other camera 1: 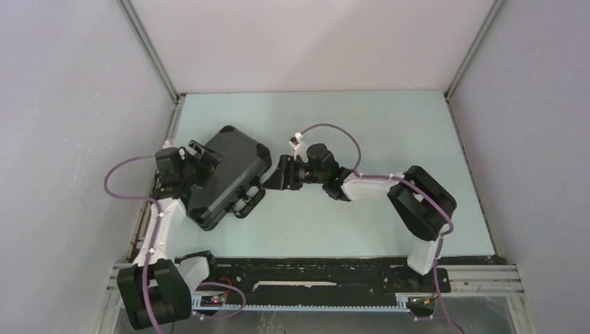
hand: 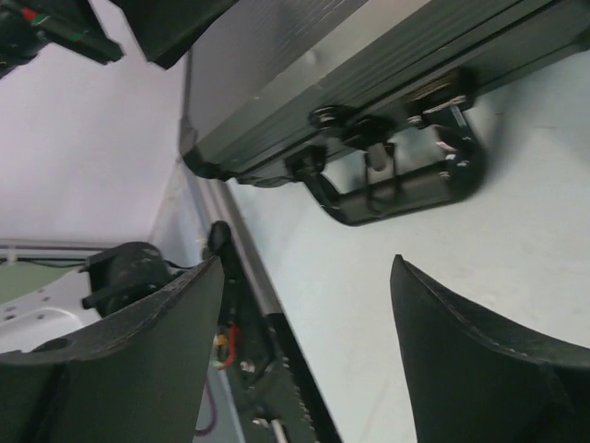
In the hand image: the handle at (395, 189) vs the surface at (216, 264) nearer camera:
surface at (216, 264)
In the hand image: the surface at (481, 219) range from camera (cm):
22.8
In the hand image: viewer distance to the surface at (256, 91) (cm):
26.6
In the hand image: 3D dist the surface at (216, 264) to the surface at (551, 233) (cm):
16.9
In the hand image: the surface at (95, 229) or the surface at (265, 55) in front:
surface at (265, 55)
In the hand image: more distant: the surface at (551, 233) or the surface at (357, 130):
surface at (357, 130)
